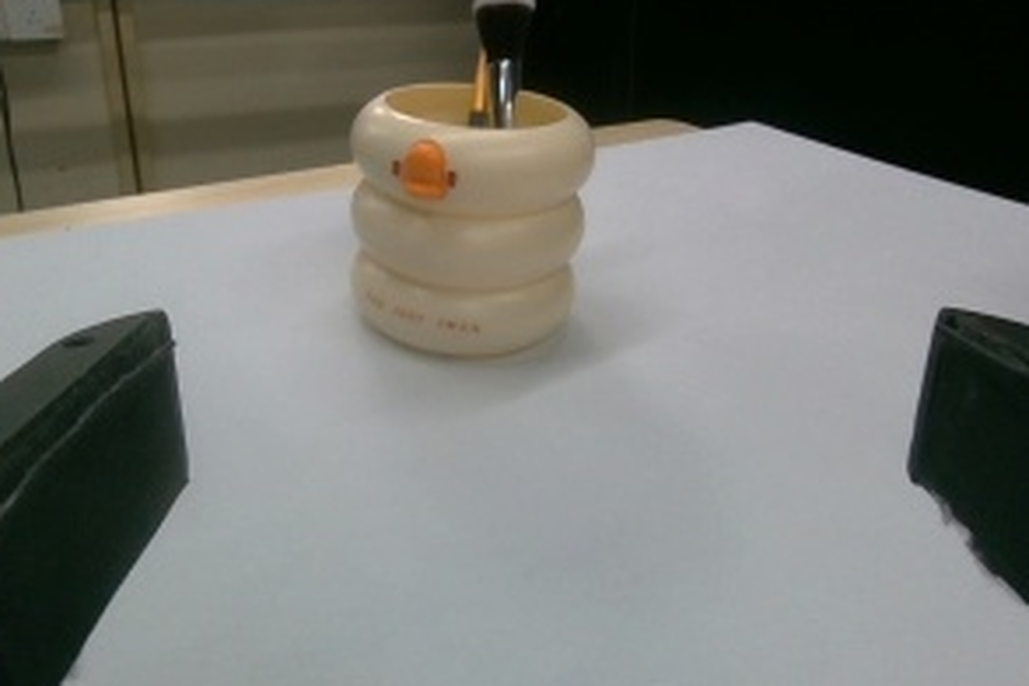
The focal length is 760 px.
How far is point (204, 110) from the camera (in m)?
1.529
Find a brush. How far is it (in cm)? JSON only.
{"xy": [498, 50], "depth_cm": 34.1}
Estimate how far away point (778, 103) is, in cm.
131.3
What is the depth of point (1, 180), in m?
1.334
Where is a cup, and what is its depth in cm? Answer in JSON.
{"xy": [470, 218], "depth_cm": 29.7}
